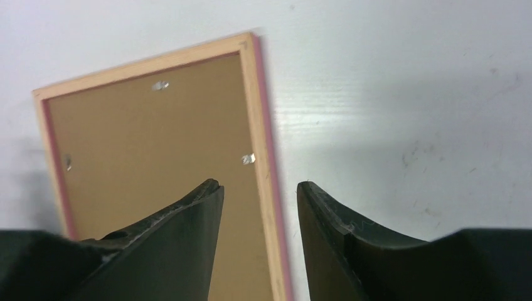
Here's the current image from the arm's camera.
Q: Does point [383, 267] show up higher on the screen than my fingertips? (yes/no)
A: No
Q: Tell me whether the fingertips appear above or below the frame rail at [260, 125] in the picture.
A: Below
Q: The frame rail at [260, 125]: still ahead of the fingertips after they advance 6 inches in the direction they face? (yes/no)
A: No
